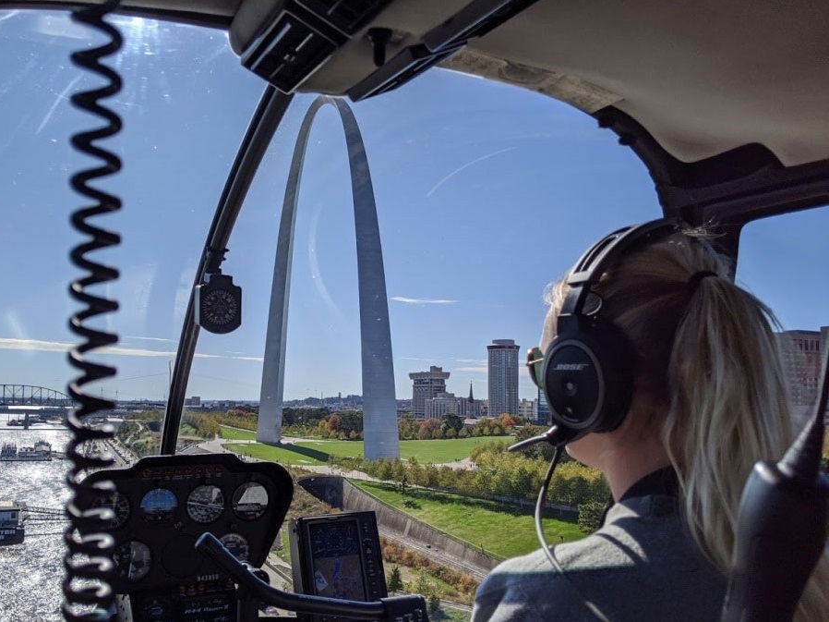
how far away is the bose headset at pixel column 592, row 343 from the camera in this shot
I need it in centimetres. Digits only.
93.1

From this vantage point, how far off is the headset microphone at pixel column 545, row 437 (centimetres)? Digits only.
100.0

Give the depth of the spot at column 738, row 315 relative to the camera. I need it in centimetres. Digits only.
89.4

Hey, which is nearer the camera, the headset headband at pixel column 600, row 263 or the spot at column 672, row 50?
headset headband at pixel column 600, row 263

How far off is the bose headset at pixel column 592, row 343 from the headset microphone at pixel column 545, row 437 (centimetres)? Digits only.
12.1

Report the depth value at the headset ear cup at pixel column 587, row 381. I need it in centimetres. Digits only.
92.8

